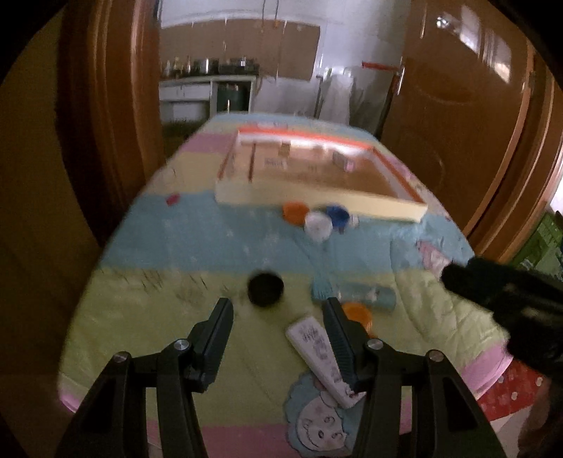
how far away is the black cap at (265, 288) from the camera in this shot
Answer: Estimated at 0.172 metres.
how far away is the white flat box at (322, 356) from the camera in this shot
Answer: Estimated at 0.137 metres.
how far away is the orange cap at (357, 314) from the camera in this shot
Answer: Estimated at 0.161 metres.
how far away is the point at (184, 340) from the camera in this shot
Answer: Estimated at 0.076 metres.
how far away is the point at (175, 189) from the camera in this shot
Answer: Estimated at 0.263 metres.
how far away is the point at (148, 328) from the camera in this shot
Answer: Estimated at 0.138 metres.
